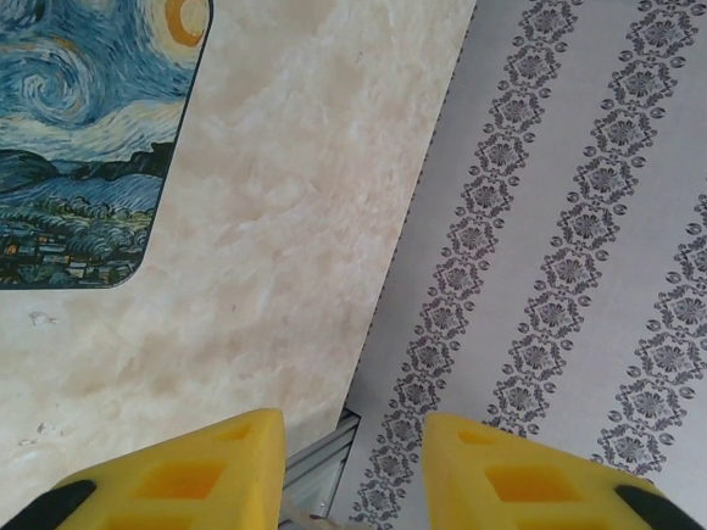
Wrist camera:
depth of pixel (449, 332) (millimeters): 678
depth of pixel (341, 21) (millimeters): 377
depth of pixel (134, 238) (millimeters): 195
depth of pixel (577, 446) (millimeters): 602
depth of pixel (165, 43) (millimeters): 175
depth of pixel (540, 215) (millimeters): 623
